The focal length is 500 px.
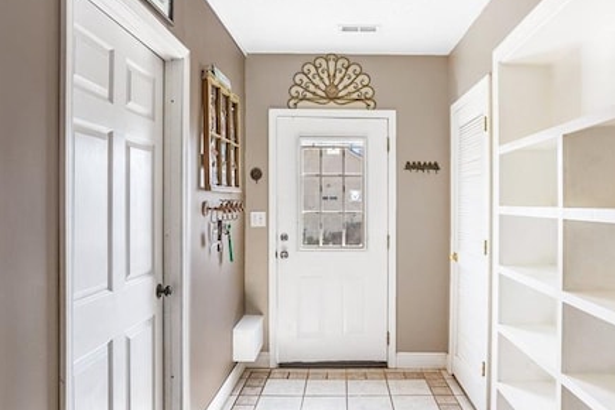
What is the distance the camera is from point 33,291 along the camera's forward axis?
4.26ft

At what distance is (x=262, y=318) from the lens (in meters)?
3.83

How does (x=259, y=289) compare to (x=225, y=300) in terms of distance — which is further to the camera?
(x=259, y=289)

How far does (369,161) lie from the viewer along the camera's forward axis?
3.80 m

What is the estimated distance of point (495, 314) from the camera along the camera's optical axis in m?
2.53

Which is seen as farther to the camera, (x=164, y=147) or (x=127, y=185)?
(x=164, y=147)

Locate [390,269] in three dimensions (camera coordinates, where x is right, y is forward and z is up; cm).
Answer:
(64, 381, -49)

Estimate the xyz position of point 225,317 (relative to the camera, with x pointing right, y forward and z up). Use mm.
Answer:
(-512, 3295, -713)

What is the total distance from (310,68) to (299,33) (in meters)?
0.52

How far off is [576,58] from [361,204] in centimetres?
192

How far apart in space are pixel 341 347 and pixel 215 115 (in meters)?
2.00

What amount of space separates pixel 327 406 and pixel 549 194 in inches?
71.6

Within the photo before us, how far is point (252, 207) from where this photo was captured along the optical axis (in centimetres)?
387

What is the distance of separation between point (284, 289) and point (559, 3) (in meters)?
2.74

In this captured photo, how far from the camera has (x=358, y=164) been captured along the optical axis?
3820 millimetres

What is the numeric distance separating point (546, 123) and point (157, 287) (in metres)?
2.06

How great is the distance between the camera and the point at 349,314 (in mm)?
3851

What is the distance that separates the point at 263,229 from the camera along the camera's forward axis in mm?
3878

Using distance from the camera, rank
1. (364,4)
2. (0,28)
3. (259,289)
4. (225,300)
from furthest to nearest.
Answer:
(259,289)
(225,300)
(364,4)
(0,28)

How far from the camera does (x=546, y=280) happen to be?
196 cm

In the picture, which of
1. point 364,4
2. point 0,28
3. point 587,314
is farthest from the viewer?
point 364,4

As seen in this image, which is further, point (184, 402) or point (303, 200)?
point (303, 200)

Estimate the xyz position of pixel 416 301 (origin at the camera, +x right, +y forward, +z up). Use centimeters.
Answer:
(84, 381, -74)
